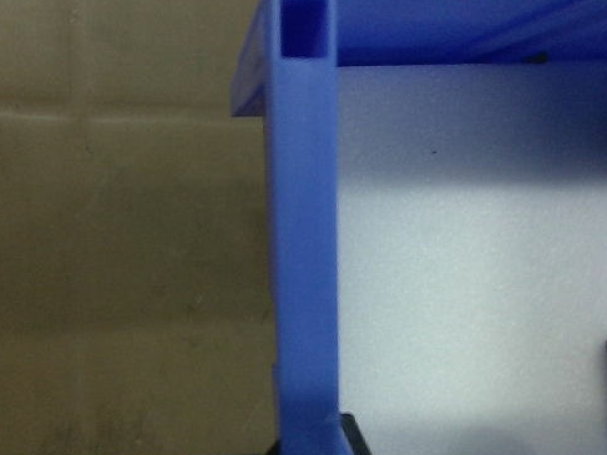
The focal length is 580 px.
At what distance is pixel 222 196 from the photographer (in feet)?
1.172

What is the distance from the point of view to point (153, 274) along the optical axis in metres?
0.359

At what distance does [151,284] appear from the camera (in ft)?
1.180

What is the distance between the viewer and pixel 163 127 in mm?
343

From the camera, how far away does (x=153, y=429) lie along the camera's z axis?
0.378 m

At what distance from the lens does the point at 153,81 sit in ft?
1.107

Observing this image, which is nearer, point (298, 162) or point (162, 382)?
point (298, 162)

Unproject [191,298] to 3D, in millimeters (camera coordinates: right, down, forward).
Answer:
(-72, 46, 366)

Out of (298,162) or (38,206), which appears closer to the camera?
(298,162)

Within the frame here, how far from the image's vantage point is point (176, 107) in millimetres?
343

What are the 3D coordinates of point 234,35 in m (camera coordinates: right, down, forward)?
(-0.040, -0.113, 0.341)

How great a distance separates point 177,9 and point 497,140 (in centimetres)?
19.8

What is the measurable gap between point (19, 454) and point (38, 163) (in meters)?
0.191

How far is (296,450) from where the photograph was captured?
4.20 inches

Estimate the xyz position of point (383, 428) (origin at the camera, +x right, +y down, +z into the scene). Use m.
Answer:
(0.035, 0.088, 0.253)

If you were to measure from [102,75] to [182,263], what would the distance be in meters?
0.122

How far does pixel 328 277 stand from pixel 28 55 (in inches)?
11.52

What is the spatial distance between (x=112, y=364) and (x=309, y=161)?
309 millimetres

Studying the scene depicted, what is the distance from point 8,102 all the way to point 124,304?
137 mm

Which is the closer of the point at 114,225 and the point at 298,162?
the point at 298,162

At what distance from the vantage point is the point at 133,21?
330mm
